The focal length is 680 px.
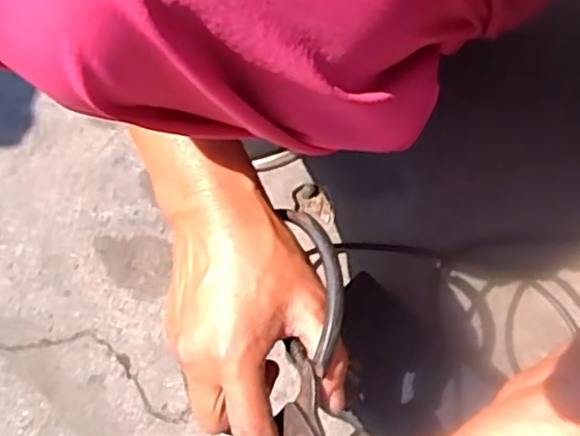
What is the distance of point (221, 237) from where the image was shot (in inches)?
13.48

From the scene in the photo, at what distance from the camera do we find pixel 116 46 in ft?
0.64

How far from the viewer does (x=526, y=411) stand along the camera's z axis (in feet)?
0.89

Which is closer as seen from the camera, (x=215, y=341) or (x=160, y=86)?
(x=160, y=86)

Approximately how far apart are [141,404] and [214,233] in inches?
8.95

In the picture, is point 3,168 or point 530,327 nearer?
point 530,327

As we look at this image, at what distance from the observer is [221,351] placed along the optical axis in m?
0.32

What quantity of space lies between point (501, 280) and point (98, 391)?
0.33 metres

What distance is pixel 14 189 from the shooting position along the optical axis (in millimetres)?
582

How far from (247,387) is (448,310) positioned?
23.2 cm

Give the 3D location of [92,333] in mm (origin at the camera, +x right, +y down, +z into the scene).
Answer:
(-153, 91, 533)

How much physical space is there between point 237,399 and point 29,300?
285 millimetres

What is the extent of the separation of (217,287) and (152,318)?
8.55 inches

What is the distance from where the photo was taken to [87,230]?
0.56 m

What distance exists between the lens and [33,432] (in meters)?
0.51

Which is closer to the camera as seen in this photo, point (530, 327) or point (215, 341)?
point (215, 341)

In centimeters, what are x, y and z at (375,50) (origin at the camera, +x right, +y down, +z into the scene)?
(3.0, -5.9, 24.0)

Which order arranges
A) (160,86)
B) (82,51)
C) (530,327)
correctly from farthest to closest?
(530,327) > (160,86) > (82,51)

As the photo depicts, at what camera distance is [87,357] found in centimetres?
52.7

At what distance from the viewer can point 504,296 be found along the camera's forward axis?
52.9 cm

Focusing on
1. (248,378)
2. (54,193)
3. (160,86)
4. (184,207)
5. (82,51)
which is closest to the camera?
(82,51)

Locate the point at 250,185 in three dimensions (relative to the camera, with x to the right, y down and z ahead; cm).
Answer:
(-2.0, -1.7, 35.2)

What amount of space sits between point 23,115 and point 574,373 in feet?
1.67
